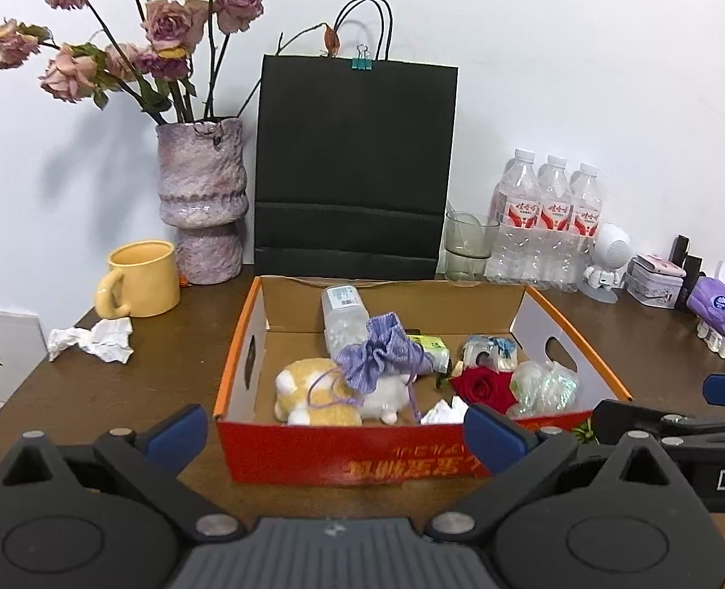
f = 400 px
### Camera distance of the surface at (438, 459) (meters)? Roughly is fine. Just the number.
0.27

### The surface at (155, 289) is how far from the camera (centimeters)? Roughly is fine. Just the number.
46

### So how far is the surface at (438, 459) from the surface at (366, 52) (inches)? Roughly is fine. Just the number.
21

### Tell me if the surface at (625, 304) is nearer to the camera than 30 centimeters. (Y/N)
N.

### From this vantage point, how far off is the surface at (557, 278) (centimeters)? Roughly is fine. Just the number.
65

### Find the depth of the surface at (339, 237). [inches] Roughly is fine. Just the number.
21

